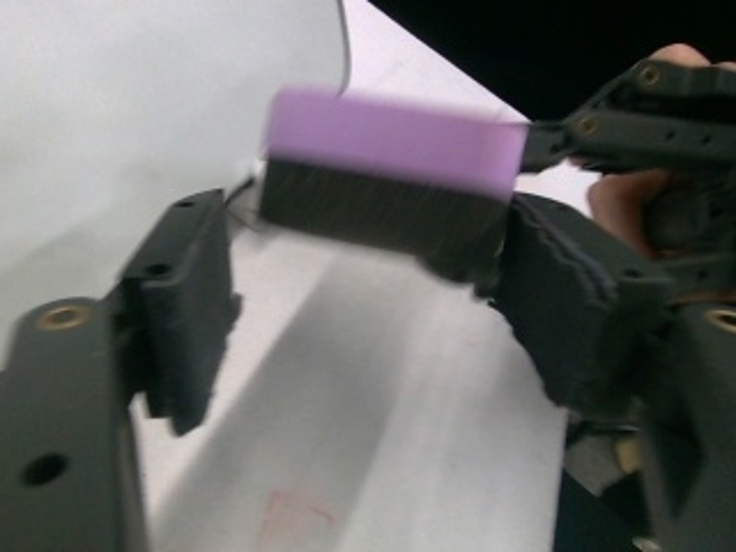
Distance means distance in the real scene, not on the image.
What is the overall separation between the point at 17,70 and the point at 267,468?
5.68 inches

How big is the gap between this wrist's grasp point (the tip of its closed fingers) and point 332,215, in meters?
0.014

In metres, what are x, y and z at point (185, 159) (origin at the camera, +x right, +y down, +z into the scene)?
(-0.066, -0.042, 0.176)

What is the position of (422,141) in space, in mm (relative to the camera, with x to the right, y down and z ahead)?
(11, -29, 109)

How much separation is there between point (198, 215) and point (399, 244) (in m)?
0.046

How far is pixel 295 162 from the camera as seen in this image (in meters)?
0.112

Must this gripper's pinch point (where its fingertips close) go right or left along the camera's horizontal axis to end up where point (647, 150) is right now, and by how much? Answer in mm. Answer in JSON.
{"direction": "right", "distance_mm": 89}

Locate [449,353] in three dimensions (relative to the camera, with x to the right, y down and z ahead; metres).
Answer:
(0.041, 0.039, 0.256)

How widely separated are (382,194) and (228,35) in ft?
0.406

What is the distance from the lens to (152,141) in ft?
0.533

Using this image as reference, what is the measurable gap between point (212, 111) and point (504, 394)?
0.192 meters

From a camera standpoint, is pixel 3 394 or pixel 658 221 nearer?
pixel 3 394

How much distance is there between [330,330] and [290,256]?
0.136 feet

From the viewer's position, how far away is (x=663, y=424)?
0.079 meters

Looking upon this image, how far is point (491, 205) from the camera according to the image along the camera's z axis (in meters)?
0.108

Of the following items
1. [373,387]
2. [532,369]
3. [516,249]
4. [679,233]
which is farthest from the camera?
[532,369]

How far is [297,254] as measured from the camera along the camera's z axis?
24.2 centimetres

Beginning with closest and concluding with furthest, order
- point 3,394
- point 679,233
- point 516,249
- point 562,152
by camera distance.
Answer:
point 3,394, point 516,249, point 562,152, point 679,233

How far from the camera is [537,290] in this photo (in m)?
0.099

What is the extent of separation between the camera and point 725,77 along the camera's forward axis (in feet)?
0.507

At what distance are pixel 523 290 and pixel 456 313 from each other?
0.564 ft

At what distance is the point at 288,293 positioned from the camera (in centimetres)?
22.6

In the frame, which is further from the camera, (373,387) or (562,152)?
(373,387)

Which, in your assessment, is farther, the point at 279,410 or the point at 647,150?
the point at 279,410

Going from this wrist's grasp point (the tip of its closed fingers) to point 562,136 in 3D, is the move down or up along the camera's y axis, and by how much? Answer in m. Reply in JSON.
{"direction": "up", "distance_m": 0.038}

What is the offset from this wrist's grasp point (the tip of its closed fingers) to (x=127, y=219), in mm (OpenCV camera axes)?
(-75, -14, 48)

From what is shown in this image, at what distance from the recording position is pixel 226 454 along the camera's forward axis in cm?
17.3
